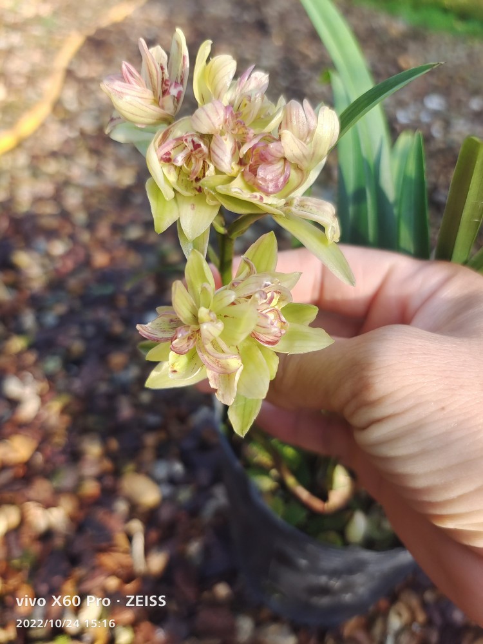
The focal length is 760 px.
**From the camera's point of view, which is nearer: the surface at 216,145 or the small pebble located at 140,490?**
surface at 216,145

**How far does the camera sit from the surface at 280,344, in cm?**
31.7

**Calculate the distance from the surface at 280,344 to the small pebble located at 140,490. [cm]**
25.1

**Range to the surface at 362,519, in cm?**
46.4

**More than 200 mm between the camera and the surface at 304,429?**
Yes.

